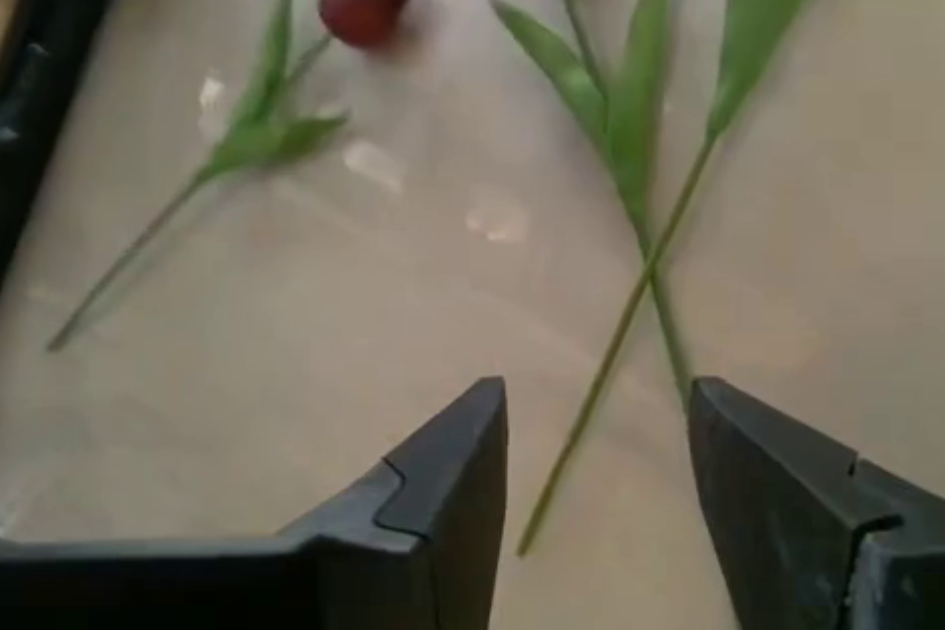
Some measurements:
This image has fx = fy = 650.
To point straight at the maroon tulip located at (362, 3), the robot's hand shifts in its camera picture up.
In image space, the end effector points at the leaf located at (643, 75) after moving up.
Moving straight along its axis, the tool tip reaches the level of the maroon tulip located at (362, 3) after twenty-three centimetres.
The gripper's remaining advance to be level with the leaf located at (643, 75) is seventeen centimetres.
